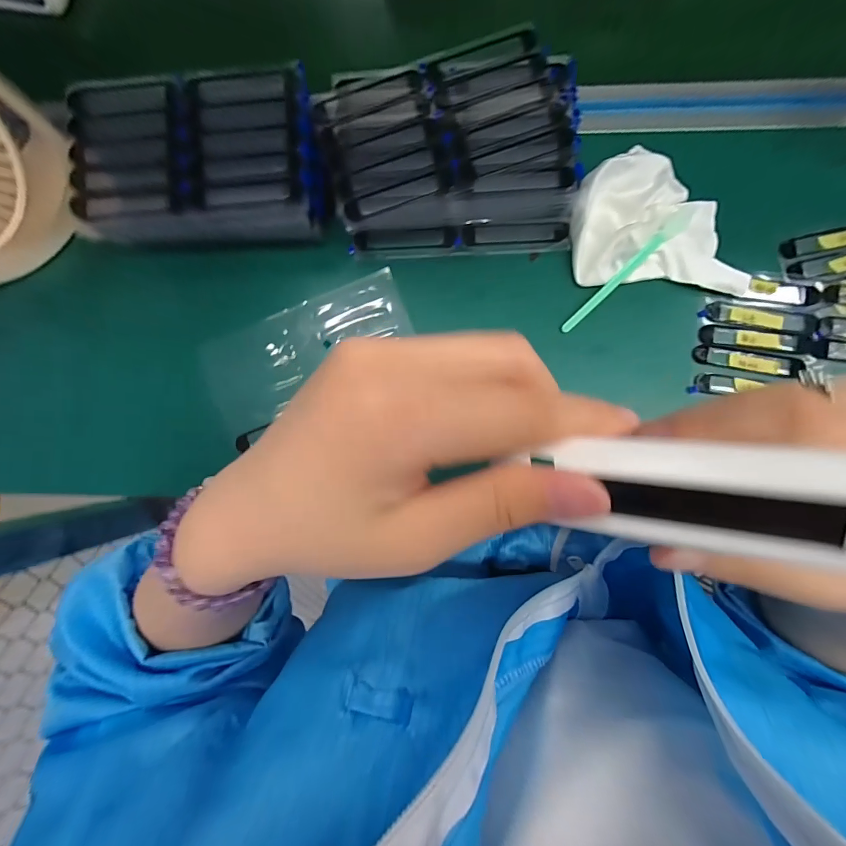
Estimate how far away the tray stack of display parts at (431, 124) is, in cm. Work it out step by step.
Edges: (319, 138), (579, 139)
True span ≈ 19.2 cm
Apparent span = √((579 - 319)² + (139 - 138)²) = 260 px
Focal length ≈ 370 px
Distance from the camera = focal length · true span / apparent span = 370 · 19.2 / 260 = 27.3 cm
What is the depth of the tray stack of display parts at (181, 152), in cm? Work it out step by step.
Edges: (70, 152), (320, 154)
True span ≈ 18.7 cm
Apparent span = √((320 - 70)² + (154 - 152)²) = 250 px
Distance from the camera = focal length · true span / apparent span = 370 · 18.7 / 250 = 27.7 cm
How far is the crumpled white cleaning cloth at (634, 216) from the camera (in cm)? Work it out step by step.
Edges: (572, 276), (751, 276)
True span ≈ 13.4 cm
Apparent span = 751 - 572 = 179 px
Distance from the camera = focal length · true span / apparent span = 370 · 13.4 / 179 = 27.7 cm
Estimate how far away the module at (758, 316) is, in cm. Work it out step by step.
Edges: (700, 311), (816, 325)
True span ≈ 9.0 cm
Apparent span = √((816 - 700)² + (325 - 311)²) = 117 px
Distance from the camera = focal length · true span / apparent span = 370 · 9.0 / 117 = 28.5 cm
